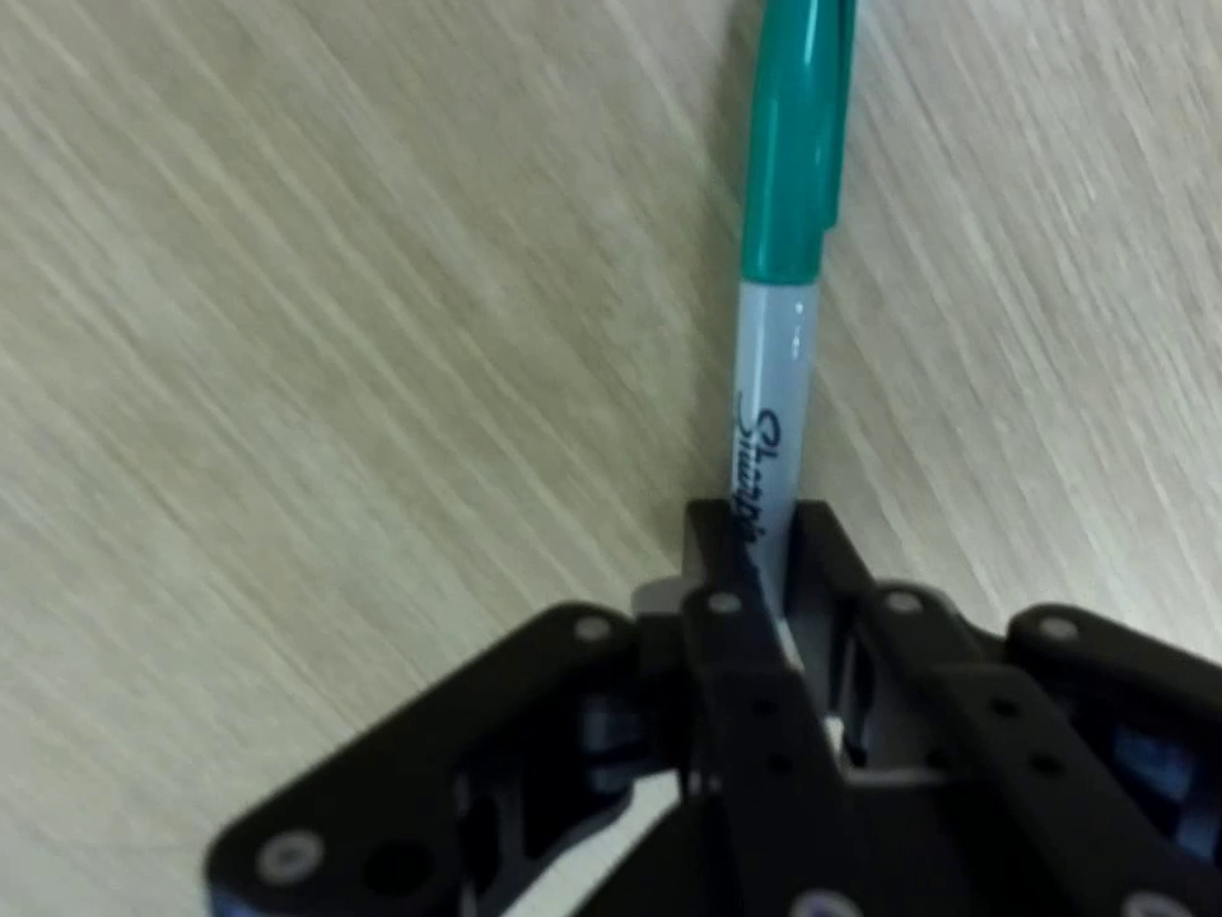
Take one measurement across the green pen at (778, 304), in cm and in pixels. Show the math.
Actual size ≈ 1.3 cm
Edges: (738, 301), (818, 308)
Apparent size = sqrt((818 - 738)^2 + (308 - 301)^2) = 80 px
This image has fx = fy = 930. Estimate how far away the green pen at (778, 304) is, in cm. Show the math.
Depth = focal length * actual size / apparent size = 930 * 1.3 / 80 = 15.1 cm
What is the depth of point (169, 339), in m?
0.154
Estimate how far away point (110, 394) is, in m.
0.156
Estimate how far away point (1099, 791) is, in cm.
8.5
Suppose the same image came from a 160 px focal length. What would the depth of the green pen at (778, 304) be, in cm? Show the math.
Depth = focal length * actual size / apparent size = 160 * 1.3 / 80 = 2.6 cm
